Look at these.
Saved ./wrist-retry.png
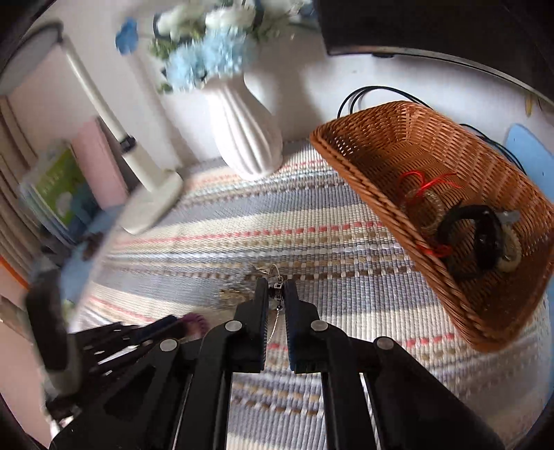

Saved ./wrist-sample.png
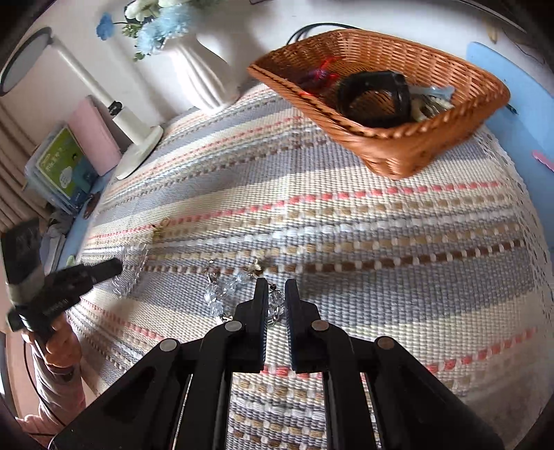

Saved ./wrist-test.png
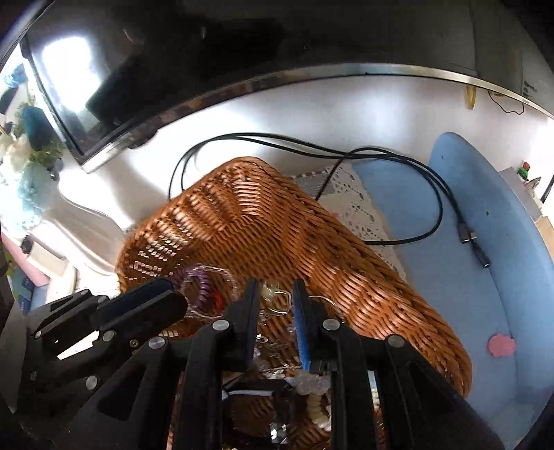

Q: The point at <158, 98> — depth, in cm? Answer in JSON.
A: {"estimate_cm": 9.6}
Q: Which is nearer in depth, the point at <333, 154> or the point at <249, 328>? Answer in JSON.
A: {"estimate": "point at <249, 328>"}
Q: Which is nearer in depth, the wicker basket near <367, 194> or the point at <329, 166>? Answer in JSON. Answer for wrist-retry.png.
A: {"estimate": "wicker basket near <367, 194>"}
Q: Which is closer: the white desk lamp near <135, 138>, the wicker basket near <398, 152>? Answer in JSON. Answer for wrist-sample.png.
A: {"estimate": "wicker basket"}
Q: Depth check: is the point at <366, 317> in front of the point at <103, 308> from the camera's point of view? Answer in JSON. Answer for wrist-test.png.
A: {"estimate": false}
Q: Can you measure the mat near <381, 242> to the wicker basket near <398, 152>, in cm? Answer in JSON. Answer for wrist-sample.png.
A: {"estimate_cm": 6.3}
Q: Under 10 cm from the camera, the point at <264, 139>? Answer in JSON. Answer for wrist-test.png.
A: {"estimate": false}
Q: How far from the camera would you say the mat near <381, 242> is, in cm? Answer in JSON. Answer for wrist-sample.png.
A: {"estimate_cm": 12.8}
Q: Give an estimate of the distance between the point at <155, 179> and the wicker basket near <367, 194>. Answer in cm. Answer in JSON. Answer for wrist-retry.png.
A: {"estimate_cm": 39.4}
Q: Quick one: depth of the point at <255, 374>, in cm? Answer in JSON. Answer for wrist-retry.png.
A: {"estimate_cm": 15.2}
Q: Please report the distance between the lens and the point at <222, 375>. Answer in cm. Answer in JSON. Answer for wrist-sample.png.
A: {"estimate_cm": 5.3}
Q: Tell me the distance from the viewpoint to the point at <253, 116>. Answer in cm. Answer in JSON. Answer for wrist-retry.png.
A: {"estimate_cm": 24.3}
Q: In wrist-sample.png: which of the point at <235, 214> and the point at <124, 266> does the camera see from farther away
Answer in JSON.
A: {"estimate": "point at <124, 266>"}
